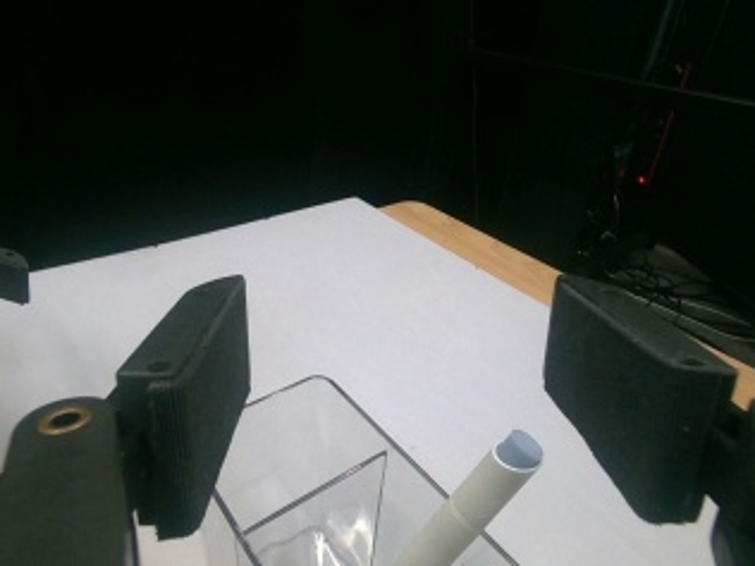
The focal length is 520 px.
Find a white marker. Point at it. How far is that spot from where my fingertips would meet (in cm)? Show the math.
Where the fingertips would meet: at (384, 309), depth ~ 11.2 cm
White marker: at (502, 471), depth ~ 14.1 cm
Forward = object depth - fingertip depth = 14.1 - 11.2 = 2.9 cm
Right of the fingertips ~ 3.5 cm
Down from the fingertips ~ 4.6 cm
Distance = sqrt(forward**2 + right**2 + down**2) = sqrt(2.9**2 + 3.5**2 + 4.6**2) = 6.5 cm
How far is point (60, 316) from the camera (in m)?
0.403
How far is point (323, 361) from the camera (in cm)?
37.6
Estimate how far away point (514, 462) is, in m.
0.140
